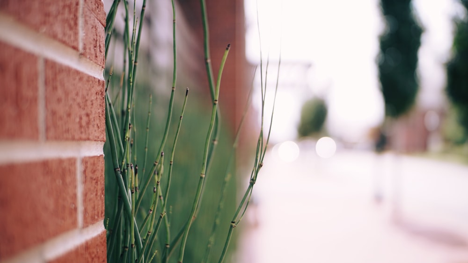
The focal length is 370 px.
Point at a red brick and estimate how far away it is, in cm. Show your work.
Pixel: (73, 104)
Endpoints: (53, 61), (87, 139)
Span in pixels = √((87 - 53)² + (139 - 61)²) = 85 px
Actual span ≈ 6.3 cm
Depth = focal length × actual span / span in pixels = 370 × 6.3 / 85 = 27.4 cm
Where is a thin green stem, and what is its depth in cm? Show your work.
Pixel: (147, 133)
Endpoints: (143, 174), (150, 95)
Span in pixels = √((150 - 143)² + (174 - 95)²) = 79 px
Actual span ≈ 8.0 cm
Depth = focal length × actual span / span in pixels = 370 × 8.0 / 79 = 37.5 cm
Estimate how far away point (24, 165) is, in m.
0.229
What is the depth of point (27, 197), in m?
0.229
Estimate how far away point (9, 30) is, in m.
0.219
